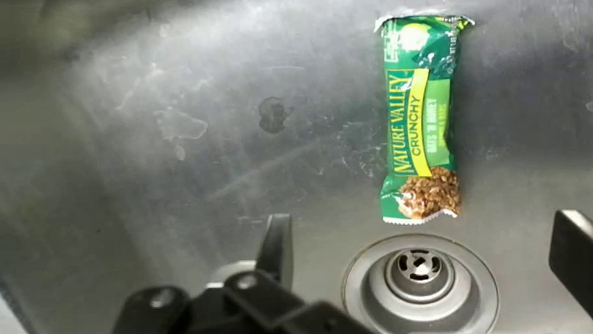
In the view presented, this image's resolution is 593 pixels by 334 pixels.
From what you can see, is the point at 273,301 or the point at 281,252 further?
the point at 281,252

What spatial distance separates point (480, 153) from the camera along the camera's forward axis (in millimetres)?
297

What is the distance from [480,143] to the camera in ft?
0.97

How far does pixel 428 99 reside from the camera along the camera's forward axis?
0.869 feet

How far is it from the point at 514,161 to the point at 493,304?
0.12 meters

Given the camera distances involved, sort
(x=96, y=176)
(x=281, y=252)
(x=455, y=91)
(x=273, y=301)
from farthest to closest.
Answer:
(x=96, y=176), (x=455, y=91), (x=281, y=252), (x=273, y=301)

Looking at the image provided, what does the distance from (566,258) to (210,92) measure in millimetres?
238

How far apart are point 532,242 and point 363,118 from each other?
142mm

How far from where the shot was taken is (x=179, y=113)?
0.33 metres

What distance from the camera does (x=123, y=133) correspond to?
1.113ft

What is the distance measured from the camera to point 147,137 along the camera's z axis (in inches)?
13.43

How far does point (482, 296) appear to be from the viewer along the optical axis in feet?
1.13

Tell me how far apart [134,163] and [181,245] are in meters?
0.07

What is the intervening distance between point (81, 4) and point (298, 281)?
23.6cm

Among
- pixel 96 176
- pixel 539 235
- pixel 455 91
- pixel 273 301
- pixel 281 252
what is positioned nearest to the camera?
pixel 273 301

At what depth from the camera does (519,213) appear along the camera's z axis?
30.7cm

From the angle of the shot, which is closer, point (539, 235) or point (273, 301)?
point (273, 301)

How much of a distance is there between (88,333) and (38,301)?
3.9 centimetres

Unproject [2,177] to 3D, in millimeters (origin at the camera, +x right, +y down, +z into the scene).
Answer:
(-154, 6, 266)

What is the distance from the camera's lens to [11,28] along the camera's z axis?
27.6 cm

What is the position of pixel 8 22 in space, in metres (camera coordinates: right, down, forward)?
(-0.153, -0.077, 0.272)

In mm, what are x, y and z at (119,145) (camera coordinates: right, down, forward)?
(-121, -15, 341)

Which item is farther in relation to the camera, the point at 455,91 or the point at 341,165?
the point at 341,165
